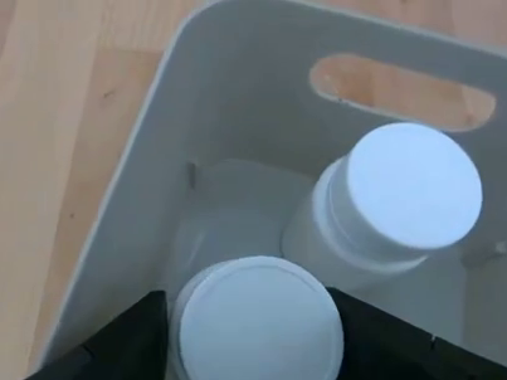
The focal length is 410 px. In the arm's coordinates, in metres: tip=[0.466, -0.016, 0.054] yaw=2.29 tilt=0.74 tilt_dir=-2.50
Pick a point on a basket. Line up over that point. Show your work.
Basket: pixel (175, 115)
Where the gripper would land: (239, 301)
Error right in the image ≈ -0.018 m
Error up in the image ≈ 0.058 m
Image right, in the arm's axes = (cos(yaw), sin(yaw)) = (cos(2.29), sin(2.29)) = (-0.659, 0.752)
Image up, in the arm's axes = (-sin(yaw), cos(yaw)) = (-0.752, -0.659)
Move = error right × image right + error up × image up = -0.018 × (-0.659, 0.752) + 0.058 × (-0.752, -0.659) = (-0.032, -0.052) m
Target = tip + move = (0.466, -0.016) + (-0.032, -0.052) = (0.434, -0.068) m
Distance to move = √((-0.032)² + (-0.052)²) = 0.061 m
Lined up before the move (within 0.02 m)? 0.061 ≥ 0.02, so no
